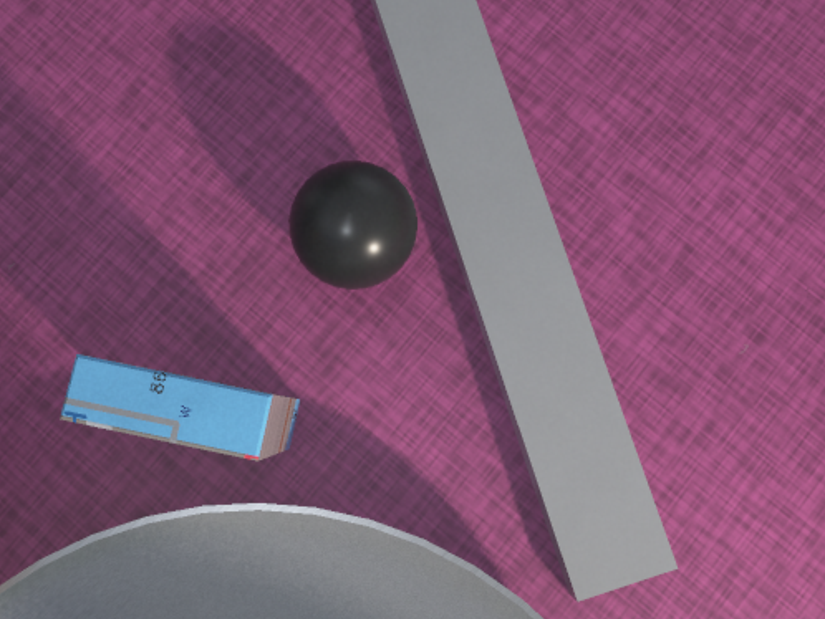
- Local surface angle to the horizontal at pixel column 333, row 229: 22 deg
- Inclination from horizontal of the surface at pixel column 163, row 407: 0 deg
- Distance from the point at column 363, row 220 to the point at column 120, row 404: 8.3 cm
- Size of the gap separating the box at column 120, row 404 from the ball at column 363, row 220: 3.6 cm
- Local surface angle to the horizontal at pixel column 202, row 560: 32 deg
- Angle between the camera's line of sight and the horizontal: 82 deg
